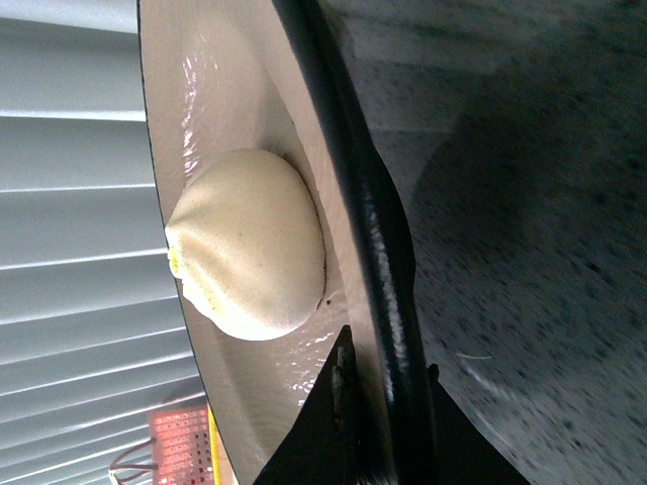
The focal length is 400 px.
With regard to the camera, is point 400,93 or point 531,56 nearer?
point 531,56

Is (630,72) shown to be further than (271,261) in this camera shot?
No

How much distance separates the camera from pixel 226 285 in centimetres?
11.7

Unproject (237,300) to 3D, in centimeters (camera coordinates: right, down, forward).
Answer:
(-2.5, 1.6, 11.7)

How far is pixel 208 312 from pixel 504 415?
101 millimetres

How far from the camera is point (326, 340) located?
0.466 feet

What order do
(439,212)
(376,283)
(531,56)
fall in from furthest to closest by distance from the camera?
(439,212) → (531,56) → (376,283)

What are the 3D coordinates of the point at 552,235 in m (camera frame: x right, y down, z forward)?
(0.062, -0.003, 0.108)

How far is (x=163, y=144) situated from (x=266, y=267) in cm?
15.1

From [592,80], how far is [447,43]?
0.058 metres

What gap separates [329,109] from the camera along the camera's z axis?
0.058 metres

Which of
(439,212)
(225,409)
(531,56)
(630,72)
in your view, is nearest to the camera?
(630,72)

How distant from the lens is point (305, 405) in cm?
7.1

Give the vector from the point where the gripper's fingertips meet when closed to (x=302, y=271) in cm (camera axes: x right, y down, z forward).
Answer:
(-1.4, -1.5, 2.2)

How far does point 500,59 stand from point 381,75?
0.068 meters

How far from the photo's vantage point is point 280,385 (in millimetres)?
184

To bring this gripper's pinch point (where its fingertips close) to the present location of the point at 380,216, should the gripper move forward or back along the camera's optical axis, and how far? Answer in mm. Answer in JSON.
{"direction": "back", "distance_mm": 43}

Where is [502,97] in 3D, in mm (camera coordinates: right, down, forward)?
(53, -44, 118)

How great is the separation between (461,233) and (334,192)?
9.1 centimetres

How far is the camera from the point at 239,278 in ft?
0.382

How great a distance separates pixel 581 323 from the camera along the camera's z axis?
10.3cm

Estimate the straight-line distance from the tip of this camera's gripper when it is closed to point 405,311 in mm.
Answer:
44

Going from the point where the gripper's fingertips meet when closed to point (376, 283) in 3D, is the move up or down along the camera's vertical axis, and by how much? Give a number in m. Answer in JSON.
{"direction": "up", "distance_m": 0.017}

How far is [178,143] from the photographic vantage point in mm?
222

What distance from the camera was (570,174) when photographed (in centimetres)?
10.1

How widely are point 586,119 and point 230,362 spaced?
0.645 feet

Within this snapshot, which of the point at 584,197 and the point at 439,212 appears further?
the point at 439,212
